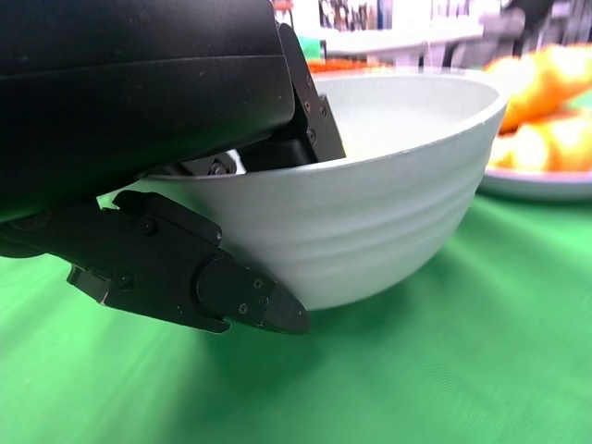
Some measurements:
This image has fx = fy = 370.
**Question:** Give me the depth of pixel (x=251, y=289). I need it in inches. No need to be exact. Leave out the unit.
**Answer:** 5

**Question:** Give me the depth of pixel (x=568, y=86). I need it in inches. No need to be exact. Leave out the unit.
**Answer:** 10

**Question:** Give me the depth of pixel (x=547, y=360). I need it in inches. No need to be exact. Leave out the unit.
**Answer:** 6

